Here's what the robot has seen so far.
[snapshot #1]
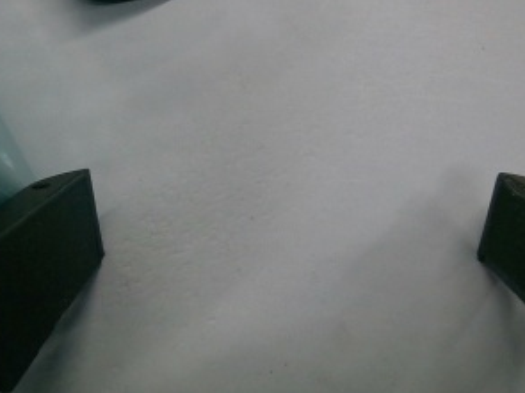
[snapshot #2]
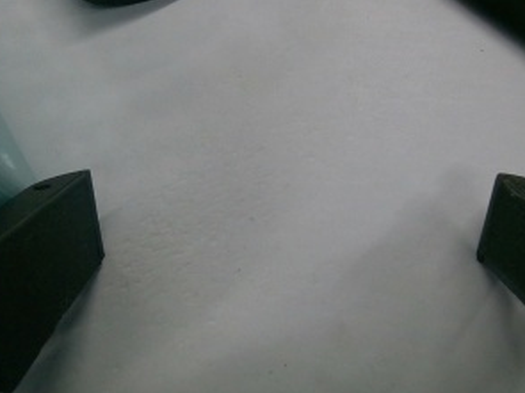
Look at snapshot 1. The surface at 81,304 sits 91mm from the camera.
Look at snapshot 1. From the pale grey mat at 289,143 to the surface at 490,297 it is 64mm.
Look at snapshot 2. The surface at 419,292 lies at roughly 93mm from the camera.
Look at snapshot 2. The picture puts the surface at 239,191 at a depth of 103mm.
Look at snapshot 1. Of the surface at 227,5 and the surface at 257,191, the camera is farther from the surface at 227,5.
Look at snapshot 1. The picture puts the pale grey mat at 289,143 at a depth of 108mm.
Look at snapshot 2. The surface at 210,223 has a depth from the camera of 99mm.
